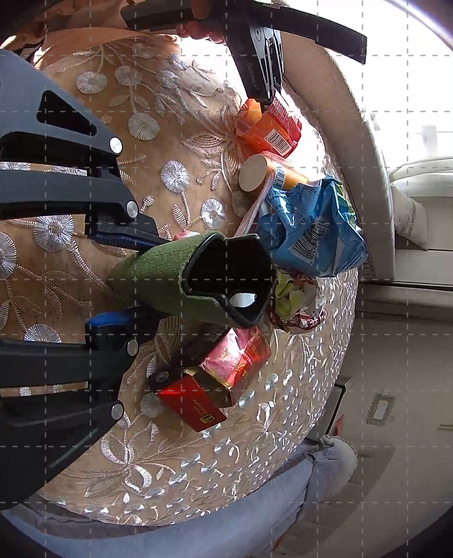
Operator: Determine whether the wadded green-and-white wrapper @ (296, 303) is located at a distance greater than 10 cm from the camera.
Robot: yes
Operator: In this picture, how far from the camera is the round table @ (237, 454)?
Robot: 21 cm
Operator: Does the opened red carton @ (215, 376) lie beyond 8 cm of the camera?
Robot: yes
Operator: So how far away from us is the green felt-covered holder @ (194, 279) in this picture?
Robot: 9 cm
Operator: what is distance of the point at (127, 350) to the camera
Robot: 7 cm
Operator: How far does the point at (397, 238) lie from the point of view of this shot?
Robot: 111 cm
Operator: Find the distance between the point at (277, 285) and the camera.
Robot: 16 cm
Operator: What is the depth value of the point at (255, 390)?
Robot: 22 cm
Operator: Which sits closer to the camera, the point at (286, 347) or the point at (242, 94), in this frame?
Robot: the point at (242, 94)
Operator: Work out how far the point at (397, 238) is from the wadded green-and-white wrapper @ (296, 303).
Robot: 152 cm
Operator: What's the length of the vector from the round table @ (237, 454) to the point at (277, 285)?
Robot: 23 cm
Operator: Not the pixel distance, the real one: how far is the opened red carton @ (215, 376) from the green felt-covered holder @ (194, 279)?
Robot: 7 cm
